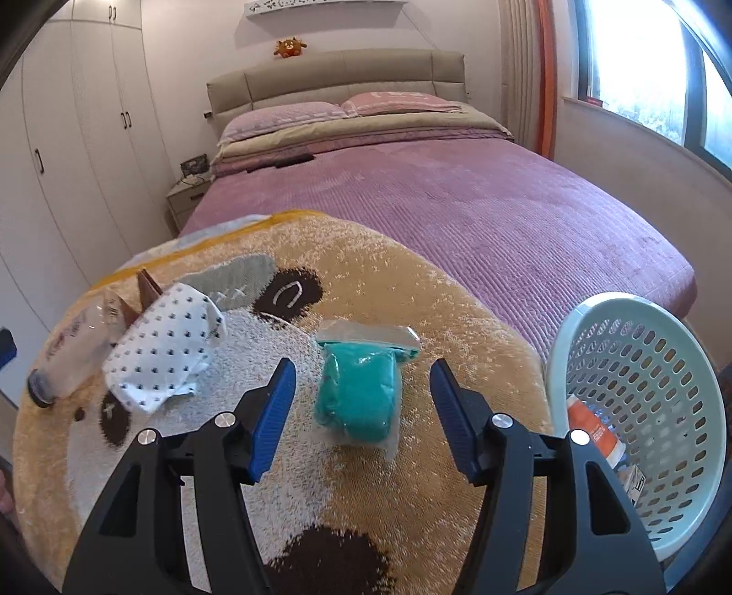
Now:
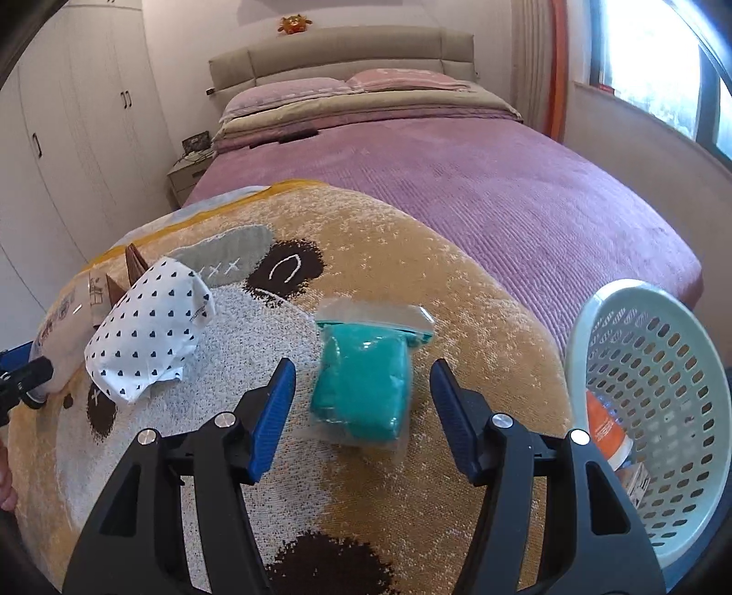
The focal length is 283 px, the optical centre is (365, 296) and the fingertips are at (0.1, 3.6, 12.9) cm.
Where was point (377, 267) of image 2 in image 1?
[370, 292]
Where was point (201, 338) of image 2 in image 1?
[213, 357]
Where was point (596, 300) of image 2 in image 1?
[578, 313]
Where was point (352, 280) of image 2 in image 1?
[348, 304]
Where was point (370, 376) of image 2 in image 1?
[364, 386]
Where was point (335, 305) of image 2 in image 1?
[333, 327]
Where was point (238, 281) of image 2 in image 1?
[245, 306]
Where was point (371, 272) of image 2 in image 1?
[365, 297]
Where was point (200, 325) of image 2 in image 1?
[213, 345]
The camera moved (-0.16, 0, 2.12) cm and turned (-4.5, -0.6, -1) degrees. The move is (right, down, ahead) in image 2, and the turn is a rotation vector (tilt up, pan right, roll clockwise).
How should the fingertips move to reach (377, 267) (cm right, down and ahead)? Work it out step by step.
Same point in image 1: (370, 292)
Lens distortion: small
Without the rotation = (370, 292) rotated by (4.5, 0.6, 1) degrees = (373, 270)
Parallax in x = 373 - 377 = -4 px, too small to triangulate
Estimated depth ~ 17.5 cm
Right of the camera = (x - centre x) * depth / focal length = (377 - 365) * 17.5 / 283 = 0.7 cm
Down from the camera = (y - centre y) * depth / focal length = (267 - 296) * 17.5 / 283 = -1.8 cm
Offset = (right, down, depth) - fingertips = (0.7, -1.8, 17.5) - (0.1, 3.6, 12.9) = (0.6, -5.4, 4.6) cm
Would closing now pinch that exact spot? no
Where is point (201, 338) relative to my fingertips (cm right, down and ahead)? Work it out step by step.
Same point in image 1: (213, 357)
Lens distortion: significant, but it mostly cancels in the depth
Without the rotation = (213, 357) rotated by (4.5, 0.6, 1) degrees = (218, 331)
Parallax in x = 218 - 201 = 17 px
Pixels from centre = 218 - 365 = -147 px
Depth = (focal length * move right - pixels from centre * move ahead) / parallax = (283 * (-0.16) - (-147) * 2.12) / 17 = (-45.28 - (-311.64)) / 17 = 266.36 / 17 = 15.7 cm
Right of the camera ~ -10.5 cm
Down from the camera ~ 2.7 cm
Offset = (right, down, depth) - fingertips = (-10.5, 2.7, 15.7) - (0.1, 3.6, 12.9) = (-10.6, -0.9, 2.8) cm
Would closing now pinch that exact spot? no
